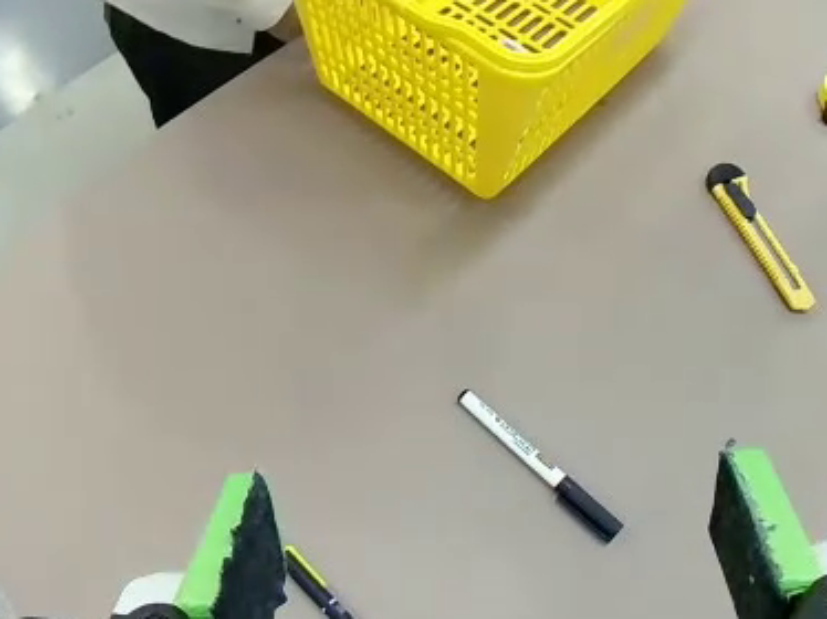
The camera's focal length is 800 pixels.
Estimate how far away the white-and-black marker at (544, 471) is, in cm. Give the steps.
Physical size ≈ 13.6 cm
Opposite edges: (459, 396), (615, 533)
Size in the image = √((615 − 459)² + (533 − 396)²) = 208 px
Distance from the camera = focal length × physical size ÷ size in the image = 800 × 13.6 ÷ 208 = 52.3 cm
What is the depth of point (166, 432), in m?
0.490
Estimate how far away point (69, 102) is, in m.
1.748
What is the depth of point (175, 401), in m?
0.502
